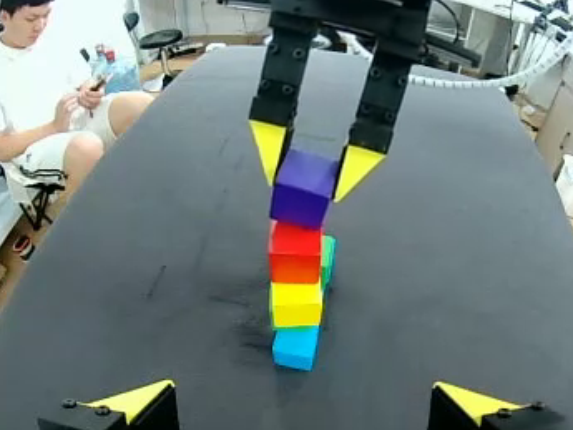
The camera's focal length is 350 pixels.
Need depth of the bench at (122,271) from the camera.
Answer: 12.9 inches
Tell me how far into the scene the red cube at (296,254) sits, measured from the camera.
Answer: 7.8 inches
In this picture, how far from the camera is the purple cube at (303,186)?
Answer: 7.3 inches
